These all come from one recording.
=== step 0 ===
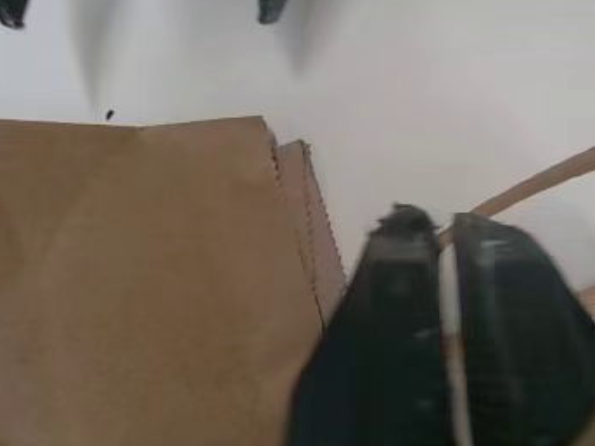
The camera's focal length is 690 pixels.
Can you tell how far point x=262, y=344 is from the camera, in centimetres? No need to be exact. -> It's 14 cm away.
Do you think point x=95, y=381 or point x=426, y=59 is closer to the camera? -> Point x=95, y=381, I think.
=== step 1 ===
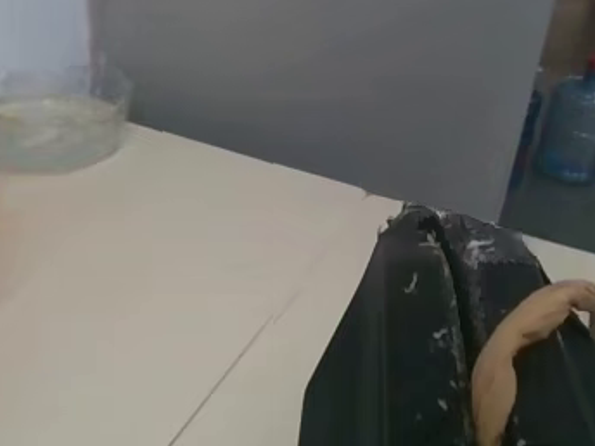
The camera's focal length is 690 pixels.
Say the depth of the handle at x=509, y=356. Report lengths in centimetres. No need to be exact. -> Somewhere near 6 cm.
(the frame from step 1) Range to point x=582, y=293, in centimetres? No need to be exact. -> Roughly 8 cm from the viewpoint.
